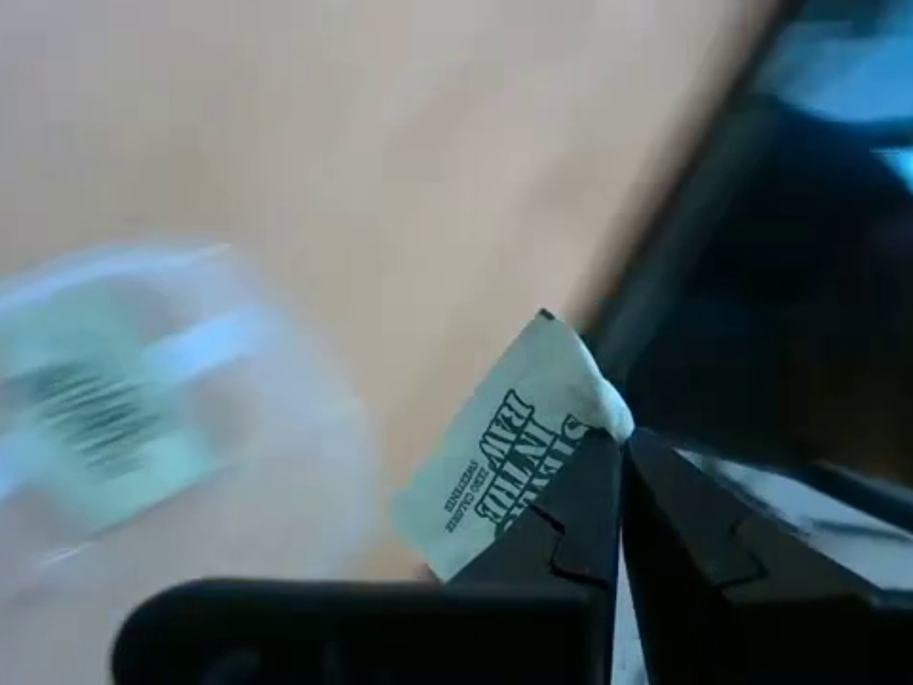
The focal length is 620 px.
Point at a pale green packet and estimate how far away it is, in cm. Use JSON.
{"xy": [113, 455], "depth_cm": 16.3}
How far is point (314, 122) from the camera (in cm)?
17.2
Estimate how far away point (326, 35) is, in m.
0.168
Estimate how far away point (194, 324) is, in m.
0.167
